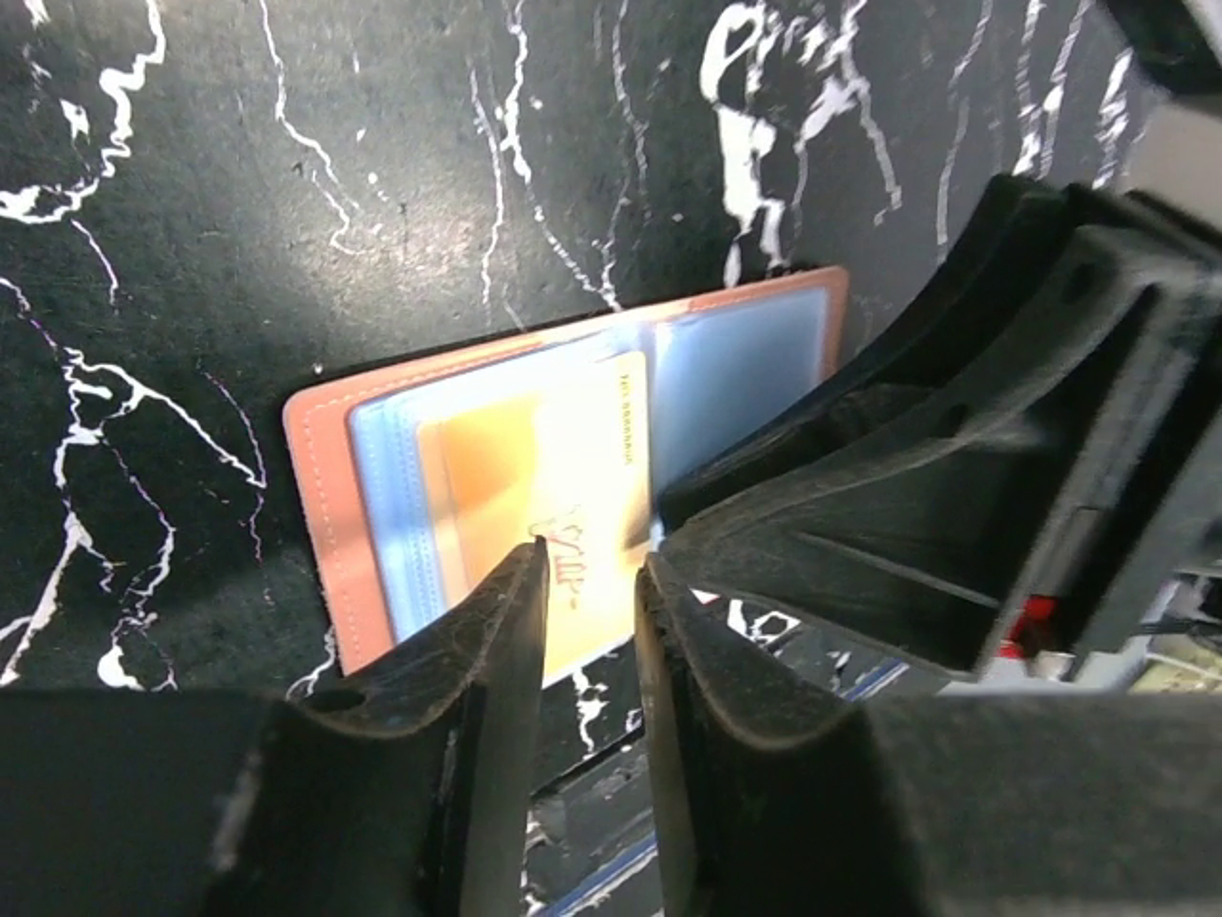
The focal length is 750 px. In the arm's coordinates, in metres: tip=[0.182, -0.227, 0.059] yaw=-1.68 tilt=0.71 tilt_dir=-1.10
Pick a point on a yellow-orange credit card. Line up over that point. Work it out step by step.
Yellow-orange credit card: at (575, 480)
Where the gripper would land: (502, 485)
Gap right in the image: about 0.020 m
Gap up in the image: about -0.005 m
Image right, in the arm's axes = (cos(yaw), sin(yaw)) = (cos(-1.68), sin(-1.68)) = (-0.109, -0.994)
Image up, in the arm's axes = (-sin(yaw), cos(yaw)) = (0.994, -0.109)
Move = gap right * image right + gap up * image up = 0.020 * (-0.109, -0.994) + (-0.005) * (0.994, -0.109) = (-0.007, -0.019) m
New position = tip + move = (0.182, -0.227) + (-0.007, -0.019) = (0.175, -0.246) m
Distance to move = sqrt((-0.007)^2 + (-0.019)^2) = 0.02025 m
Lined up to begin with (within 0.02 m)? 0.02025 >= 0.02, so no
